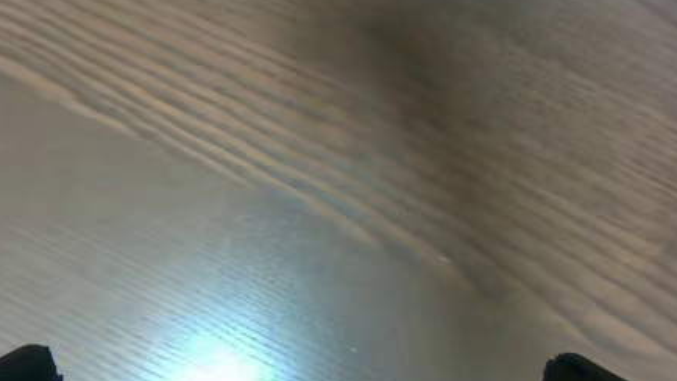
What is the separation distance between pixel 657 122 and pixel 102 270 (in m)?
0.34

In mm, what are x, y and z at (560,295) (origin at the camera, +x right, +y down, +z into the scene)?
(130, 62, 306)

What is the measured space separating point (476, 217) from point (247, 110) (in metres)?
0.15

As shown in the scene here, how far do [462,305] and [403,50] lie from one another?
0.15m

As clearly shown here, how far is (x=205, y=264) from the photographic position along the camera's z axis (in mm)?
292

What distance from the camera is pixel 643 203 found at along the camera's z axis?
1.019 feet

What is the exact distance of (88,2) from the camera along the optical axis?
290mm

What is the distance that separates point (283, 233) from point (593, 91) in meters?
0.20

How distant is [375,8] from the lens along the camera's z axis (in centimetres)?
30.2

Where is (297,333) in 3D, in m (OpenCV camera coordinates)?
(-0.025, 0.084, 0.295)

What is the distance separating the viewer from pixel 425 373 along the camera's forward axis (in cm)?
30.0

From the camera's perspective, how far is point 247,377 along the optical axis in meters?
0.29

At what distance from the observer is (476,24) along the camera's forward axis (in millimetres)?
306

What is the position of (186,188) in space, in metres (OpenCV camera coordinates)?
(-0.090, -0.001, 0.292)

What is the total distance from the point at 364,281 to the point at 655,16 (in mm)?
233

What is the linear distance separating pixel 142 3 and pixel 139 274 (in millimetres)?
160

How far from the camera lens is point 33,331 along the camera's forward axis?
0.28 meters

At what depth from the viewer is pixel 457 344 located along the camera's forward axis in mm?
302
